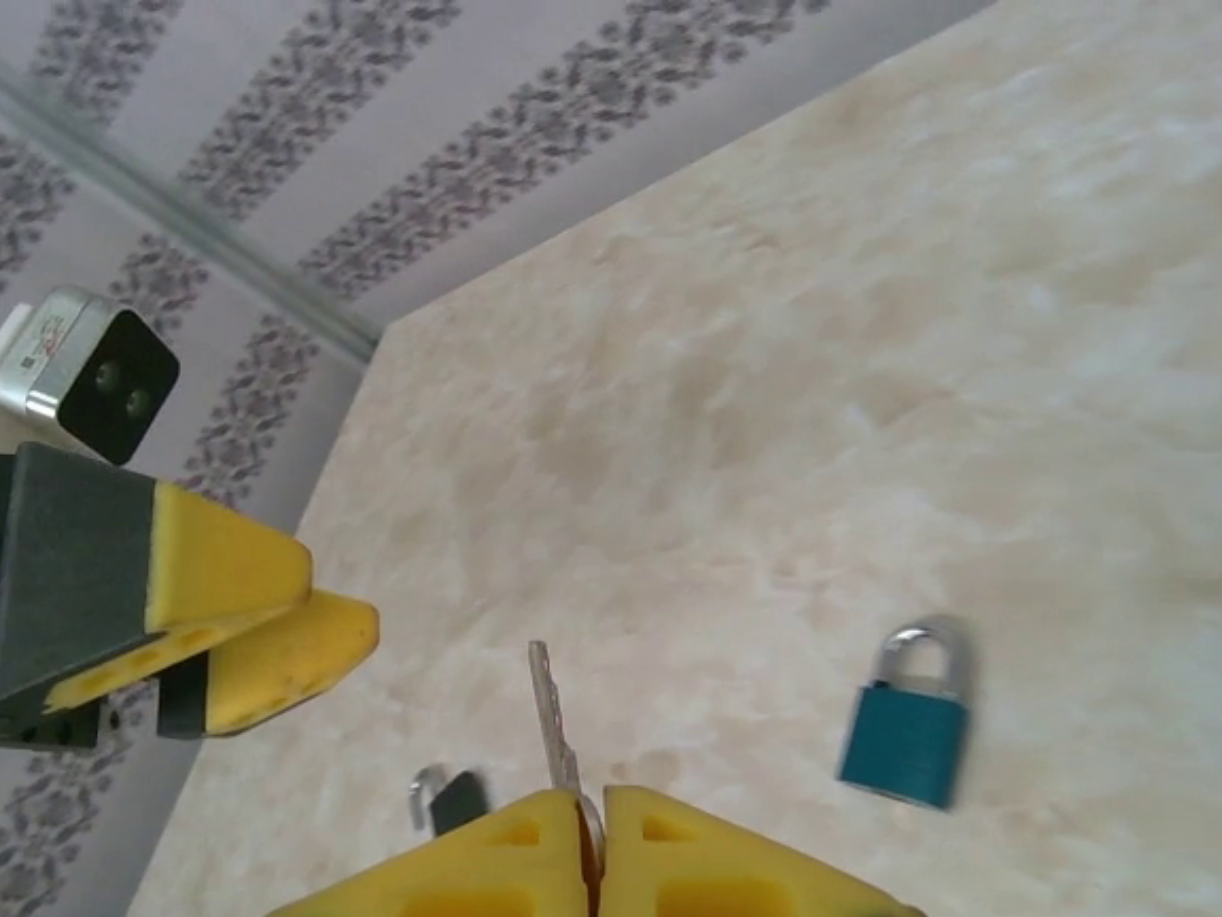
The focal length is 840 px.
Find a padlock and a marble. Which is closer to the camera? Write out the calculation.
Padlock: at (902, 754), depth ≈ 27.4 cm
Marble: at (902, 361), depth ≈ 37.0 cm
Compare the depths: 27.4 < 37.0
Answer: padlock
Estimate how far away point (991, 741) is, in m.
0.269
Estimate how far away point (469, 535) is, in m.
0.565
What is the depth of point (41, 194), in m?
0.754
